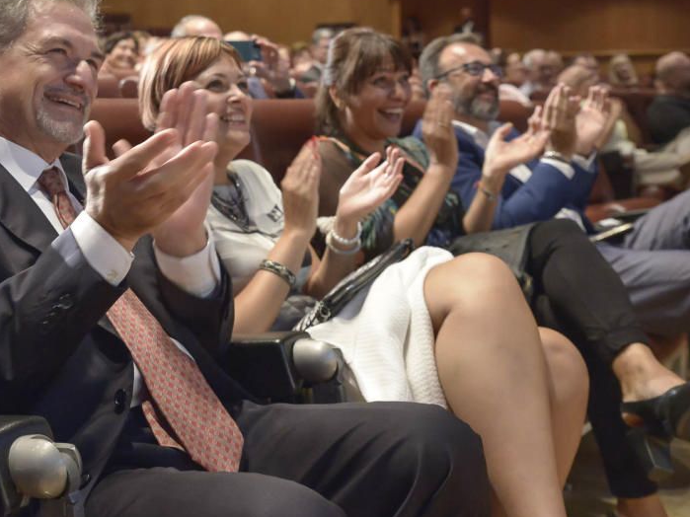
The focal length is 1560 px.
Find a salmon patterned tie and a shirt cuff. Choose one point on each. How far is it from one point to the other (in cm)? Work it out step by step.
Salmon patterned tie: pixel (166, 372), depth ≈ 219.1 cm
Shirt cuff: pixel (101, 250), depth ≈ 195.8 cm
Offset in the image plane ≈ 18.4 cm
Depth offset = 219.1 - 195.8 = 23.3 cm
Total distance = √(offset in the image plane² + depth offset²) = √(18.4² + 23.3²) = 29.7 cm
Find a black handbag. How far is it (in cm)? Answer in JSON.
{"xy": [352, 285], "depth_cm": 261.5}
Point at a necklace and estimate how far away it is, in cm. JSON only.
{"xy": [233, 204], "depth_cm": 285.9}
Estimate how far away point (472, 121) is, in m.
3.832
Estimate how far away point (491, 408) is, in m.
2.406
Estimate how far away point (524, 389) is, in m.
2.415
